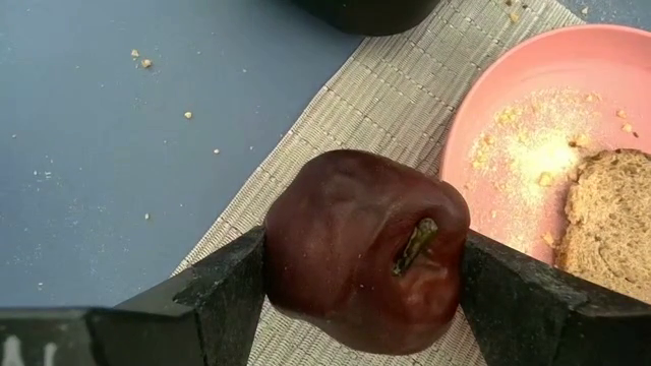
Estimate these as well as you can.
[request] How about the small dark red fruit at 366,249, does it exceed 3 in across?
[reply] No.
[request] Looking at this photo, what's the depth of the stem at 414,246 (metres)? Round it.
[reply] 0.08 m.
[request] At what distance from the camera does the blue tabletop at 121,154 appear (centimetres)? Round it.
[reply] 14 cm.
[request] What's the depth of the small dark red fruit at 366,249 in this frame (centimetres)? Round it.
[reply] 8 cm.
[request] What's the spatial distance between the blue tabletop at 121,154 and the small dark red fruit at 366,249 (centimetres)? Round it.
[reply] 12 cm.
